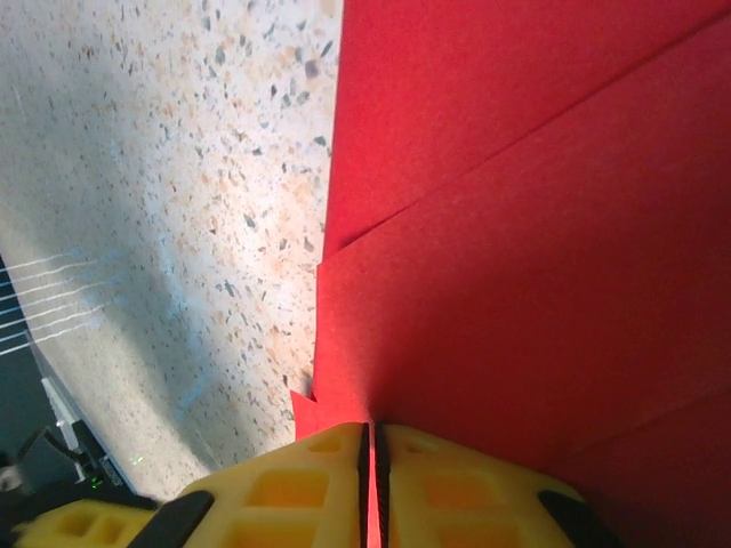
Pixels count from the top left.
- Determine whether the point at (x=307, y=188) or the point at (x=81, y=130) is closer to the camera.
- The point at (x=307, y=188).
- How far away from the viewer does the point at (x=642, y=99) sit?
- 1.7 inches.
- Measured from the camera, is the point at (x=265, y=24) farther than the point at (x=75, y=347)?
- No.
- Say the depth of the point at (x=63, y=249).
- 10.3 inches.
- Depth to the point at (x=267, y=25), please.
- 3.1 inches.
